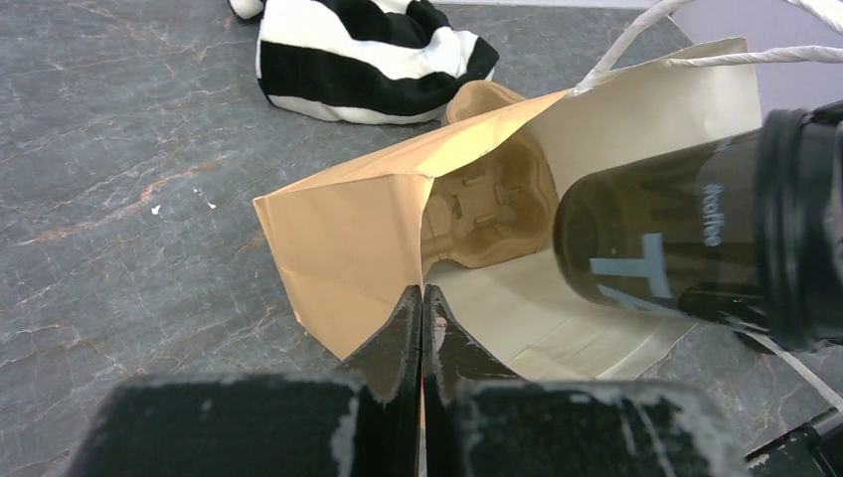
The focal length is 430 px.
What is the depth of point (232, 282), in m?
0.38
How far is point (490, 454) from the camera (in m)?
0.03
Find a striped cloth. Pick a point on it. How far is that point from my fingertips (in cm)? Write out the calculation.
Where the fingertips would meet: pixel (422, 293), depth ≈ 14.9 cm
Striped cloth: pixel (367, 62), depth ≈ 45.8 cm
Forward = object depth - fingertip depth = 45.8 - 14.9 = 30.9 cm
Right of the fingertips ≈ -6.3 cm
Down from the fingertips ≈ -20.8 cm
Distance = √(forward² + right² + down²) = √(30.9² + (-6.3)² + (-20.8)²) = 37.8 cm
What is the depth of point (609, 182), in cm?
19.0
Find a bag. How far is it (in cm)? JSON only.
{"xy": [370, 196], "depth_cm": 16.9}
